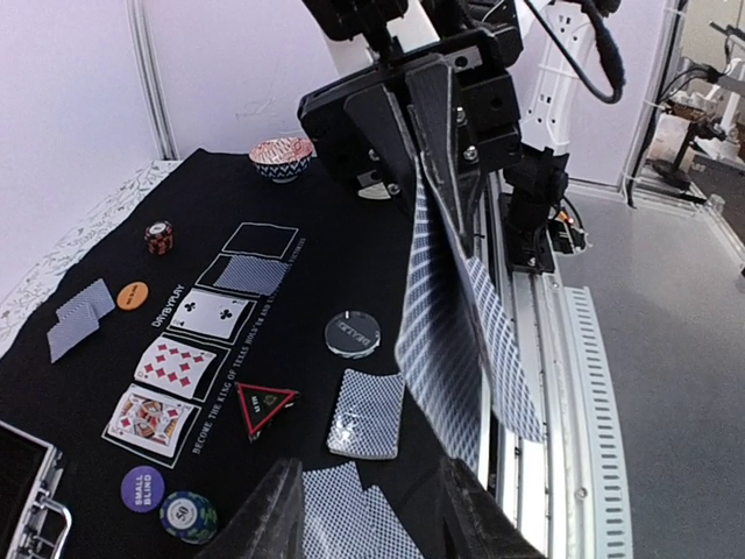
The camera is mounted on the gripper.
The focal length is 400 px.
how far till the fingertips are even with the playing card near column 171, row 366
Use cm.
Close to 24.4cm.
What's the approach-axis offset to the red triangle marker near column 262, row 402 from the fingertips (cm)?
The red triangle marker near column 262, row 402 is 20.8cm ahead.
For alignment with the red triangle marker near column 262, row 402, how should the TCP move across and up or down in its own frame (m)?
Go 0.104m to the left and 0.177m down.
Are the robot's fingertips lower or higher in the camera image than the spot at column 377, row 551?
In the camera image, the robot's fingertips appear higher than the spot at column 377, row 551.
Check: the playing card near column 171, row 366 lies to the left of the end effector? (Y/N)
Y.
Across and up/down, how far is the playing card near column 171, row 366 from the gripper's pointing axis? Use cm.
Move 21.6cm to the left and 16.9cm down.
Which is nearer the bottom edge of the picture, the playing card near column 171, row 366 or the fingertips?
The fingertips are nearer the bottom of the picture than the playing card near column 171, row 366.
